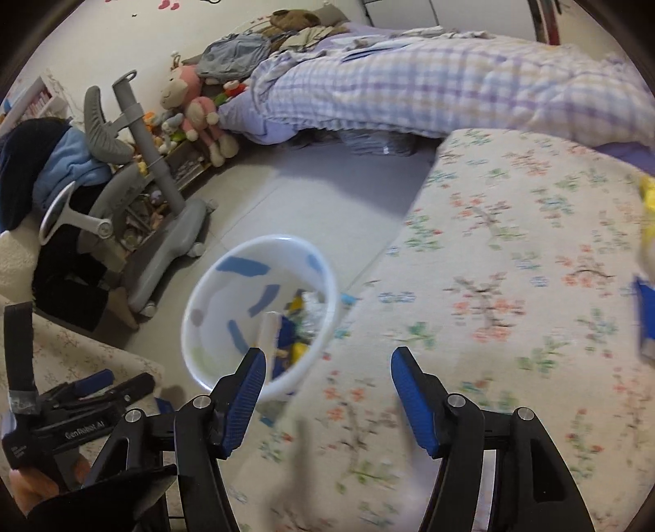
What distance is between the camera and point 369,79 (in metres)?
0.408

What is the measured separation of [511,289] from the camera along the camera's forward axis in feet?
0.473

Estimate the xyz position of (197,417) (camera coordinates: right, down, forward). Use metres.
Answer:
(-0.042, 0.041, 0.065)

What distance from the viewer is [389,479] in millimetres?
112

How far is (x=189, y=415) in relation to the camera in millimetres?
65

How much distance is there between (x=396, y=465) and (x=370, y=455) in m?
0.017

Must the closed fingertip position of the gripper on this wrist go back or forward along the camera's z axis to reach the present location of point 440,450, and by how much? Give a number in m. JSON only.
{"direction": "back", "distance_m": 0.070}

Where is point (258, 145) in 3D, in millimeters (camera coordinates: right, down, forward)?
(-445, -891, 1355)

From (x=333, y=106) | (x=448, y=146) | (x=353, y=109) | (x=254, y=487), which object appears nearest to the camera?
(x=254, y=487)

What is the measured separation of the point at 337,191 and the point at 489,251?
713 mm

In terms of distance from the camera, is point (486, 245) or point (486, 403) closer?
point (486, 403)

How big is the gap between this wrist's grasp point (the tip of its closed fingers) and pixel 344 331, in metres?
0.056

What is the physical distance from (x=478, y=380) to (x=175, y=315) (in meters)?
0.905

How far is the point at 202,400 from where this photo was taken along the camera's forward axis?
73 mm

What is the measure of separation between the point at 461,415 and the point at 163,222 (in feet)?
4.501

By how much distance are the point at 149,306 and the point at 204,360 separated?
79.5 cm

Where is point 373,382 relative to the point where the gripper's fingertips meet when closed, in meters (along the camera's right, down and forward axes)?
(0.027, 0.024, 0.024)

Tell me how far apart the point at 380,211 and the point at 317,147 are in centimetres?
60.4

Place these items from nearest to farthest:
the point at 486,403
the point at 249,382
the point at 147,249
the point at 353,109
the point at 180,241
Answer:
the point at 249,382, the point at 486,403, the point at 353,109, the point at 180,241, the point at 147,249

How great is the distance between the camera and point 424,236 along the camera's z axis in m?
0.200

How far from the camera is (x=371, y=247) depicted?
2.068ft

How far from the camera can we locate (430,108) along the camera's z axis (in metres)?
0.359

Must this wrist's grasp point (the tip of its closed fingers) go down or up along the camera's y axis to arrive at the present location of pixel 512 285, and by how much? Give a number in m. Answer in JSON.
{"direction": "up", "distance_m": 0.038}

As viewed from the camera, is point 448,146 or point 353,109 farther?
point 353,109

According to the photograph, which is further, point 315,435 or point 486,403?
point 315,435

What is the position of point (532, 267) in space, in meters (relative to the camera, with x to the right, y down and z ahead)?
(0.152, -0.016, 0.144)

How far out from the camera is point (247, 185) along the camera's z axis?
1085 millimetres
